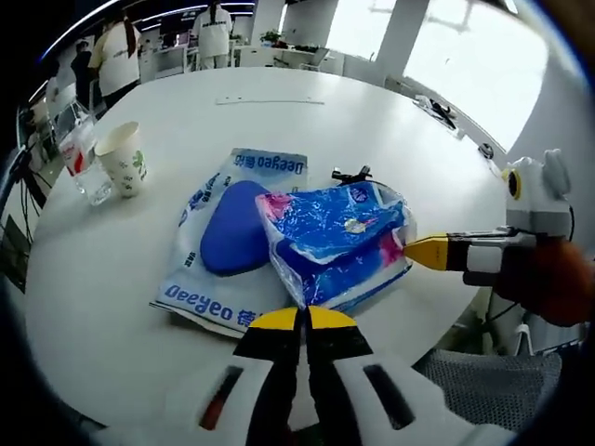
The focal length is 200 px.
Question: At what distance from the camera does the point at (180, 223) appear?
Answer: About 16.8 centimeters

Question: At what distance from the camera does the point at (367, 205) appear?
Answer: About 17.7 centimeters

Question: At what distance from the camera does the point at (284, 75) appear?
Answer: About 65.6 centimeters

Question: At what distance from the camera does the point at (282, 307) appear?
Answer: About 14.6 centimeters

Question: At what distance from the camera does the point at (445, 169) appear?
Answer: About 41.6 centimeters

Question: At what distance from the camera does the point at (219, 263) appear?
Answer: About 15.6 centimeters

